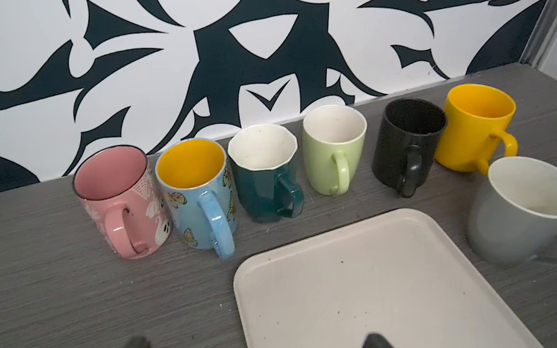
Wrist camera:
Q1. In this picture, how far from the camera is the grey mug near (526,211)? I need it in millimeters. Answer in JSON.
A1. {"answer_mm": 333}

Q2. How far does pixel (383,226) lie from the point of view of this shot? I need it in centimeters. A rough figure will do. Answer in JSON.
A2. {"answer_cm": 44}

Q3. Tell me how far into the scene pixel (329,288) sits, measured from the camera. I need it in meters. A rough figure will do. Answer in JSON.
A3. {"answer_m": 0.38}

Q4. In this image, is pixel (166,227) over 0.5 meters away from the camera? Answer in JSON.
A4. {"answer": false}

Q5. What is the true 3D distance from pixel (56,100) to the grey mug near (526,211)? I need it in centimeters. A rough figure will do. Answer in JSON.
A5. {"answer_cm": 63}

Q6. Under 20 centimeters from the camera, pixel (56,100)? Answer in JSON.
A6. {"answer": false}

